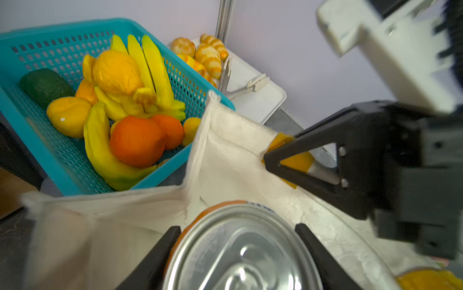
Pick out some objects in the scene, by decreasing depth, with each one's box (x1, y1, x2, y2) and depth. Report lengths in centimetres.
bread roll: [200, 34, 229, 62], 56.2 cm
metal tongs: [218, 56, 270, 100], 50.4 cm
bread roll: [195, 43, 222, 80], 50.2 cm
white plastic tray: [192, 39, 287, 124], 49.6 cm
bread roll: [170, 37, 196, 57], 48.0 cm
bread roll: [178, 55, 217, 88], 47.1 cm
yellow banana: [142, 35, 174, 109], 34.2 cm
yellow lemon: [182, 117, 201, 147], 32.8 cm
yellow banana: [110, 35, 128, 54], 31.5 cm
yellow banana: [94, 86, 129, 121], 31.1 cm
orange fruit: [150, 115, 184, 150], 30.0 cm
yellow lemon: [46, 97, 92, 138], 26.6 cm
yellow lemon: [92, 50, 144, 96], 25.5 cm
yellow banana: [84, 102, 157, 191], 25.1 cm
orange fruit: [109, 116, 167, 168], 23.5 cm

